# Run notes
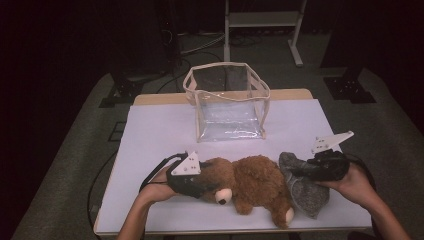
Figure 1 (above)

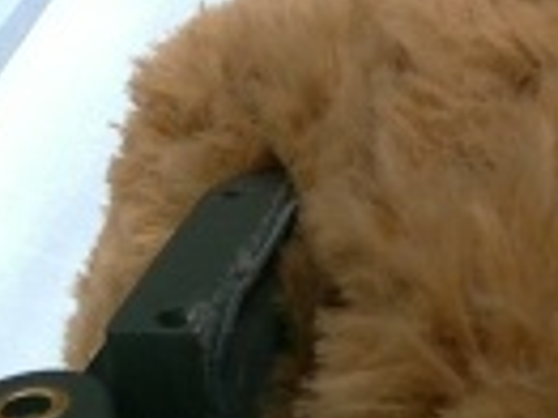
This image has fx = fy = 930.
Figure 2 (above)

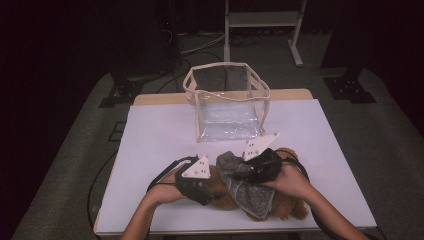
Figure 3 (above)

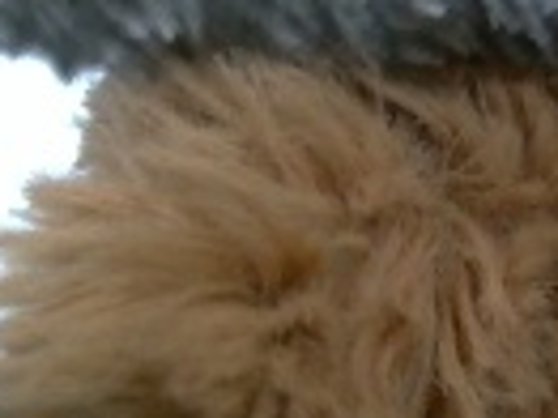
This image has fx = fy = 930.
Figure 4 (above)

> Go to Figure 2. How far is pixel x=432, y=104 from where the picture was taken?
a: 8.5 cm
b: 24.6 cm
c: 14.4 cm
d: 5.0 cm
a
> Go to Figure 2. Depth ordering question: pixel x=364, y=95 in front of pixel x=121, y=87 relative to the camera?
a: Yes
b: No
a
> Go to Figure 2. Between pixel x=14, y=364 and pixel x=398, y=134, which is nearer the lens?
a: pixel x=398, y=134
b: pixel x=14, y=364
a
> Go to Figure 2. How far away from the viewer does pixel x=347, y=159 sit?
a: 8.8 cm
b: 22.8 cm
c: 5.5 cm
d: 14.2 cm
a
